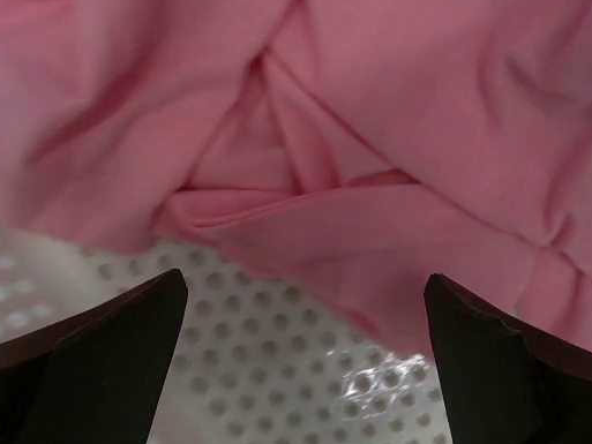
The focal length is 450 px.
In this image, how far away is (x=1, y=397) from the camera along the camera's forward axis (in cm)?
6.8

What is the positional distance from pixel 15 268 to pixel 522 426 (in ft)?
0.627

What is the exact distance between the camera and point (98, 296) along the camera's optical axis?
0.611ft

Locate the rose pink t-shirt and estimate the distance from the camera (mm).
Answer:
(416, 90), 176 mm

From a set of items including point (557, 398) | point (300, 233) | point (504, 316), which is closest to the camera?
point (557, 398)

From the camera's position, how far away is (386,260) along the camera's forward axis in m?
0.177

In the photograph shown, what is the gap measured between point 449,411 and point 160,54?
15.6 centimetres

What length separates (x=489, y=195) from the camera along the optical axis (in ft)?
0.568

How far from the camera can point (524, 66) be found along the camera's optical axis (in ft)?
0.552

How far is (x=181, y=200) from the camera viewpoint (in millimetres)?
175

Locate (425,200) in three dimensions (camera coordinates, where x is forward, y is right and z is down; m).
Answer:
(0.177, 0.051, -0.009)

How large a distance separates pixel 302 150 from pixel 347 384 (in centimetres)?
9.8

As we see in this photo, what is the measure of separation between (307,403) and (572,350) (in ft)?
0.403

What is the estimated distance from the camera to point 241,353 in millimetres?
185

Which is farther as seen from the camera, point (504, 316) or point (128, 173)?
point (128, 173)

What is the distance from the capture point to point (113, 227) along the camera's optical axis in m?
0.174

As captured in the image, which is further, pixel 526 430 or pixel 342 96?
pixel 342 96

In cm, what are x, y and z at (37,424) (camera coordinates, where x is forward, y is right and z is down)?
(7.6, -4.3, 3.4)
